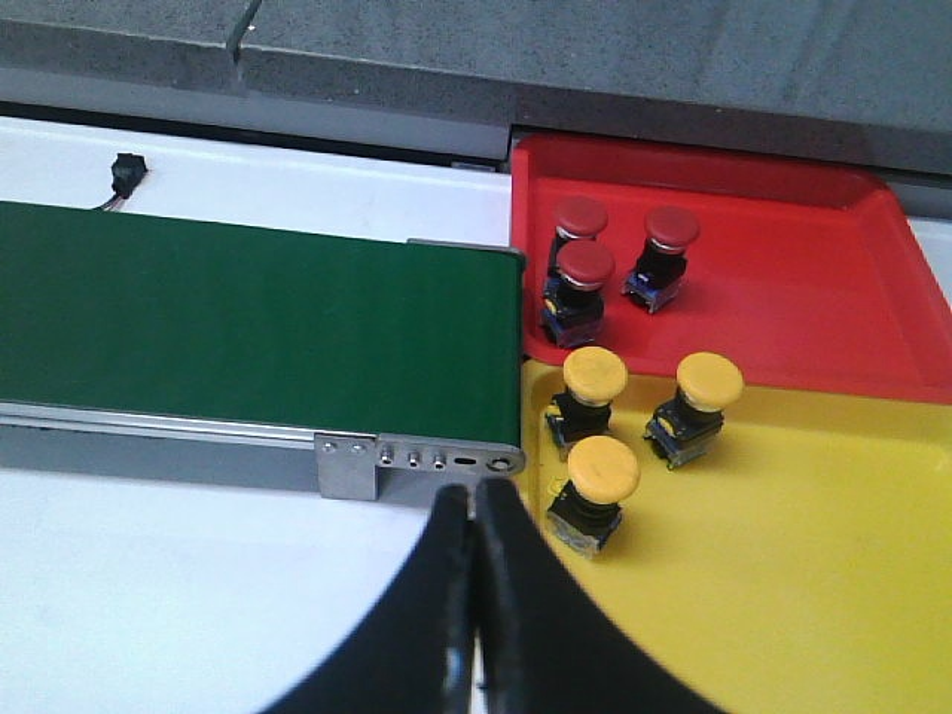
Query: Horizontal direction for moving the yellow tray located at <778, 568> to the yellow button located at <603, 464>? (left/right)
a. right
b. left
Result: b
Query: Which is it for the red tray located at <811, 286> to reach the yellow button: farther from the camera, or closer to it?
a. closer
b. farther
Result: a
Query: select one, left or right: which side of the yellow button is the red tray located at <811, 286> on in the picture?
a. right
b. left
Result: a
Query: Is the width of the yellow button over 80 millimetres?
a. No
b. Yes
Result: a
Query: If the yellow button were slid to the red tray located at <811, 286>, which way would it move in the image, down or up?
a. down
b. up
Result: b
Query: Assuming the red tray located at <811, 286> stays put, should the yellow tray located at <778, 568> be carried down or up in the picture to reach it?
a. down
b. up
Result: b
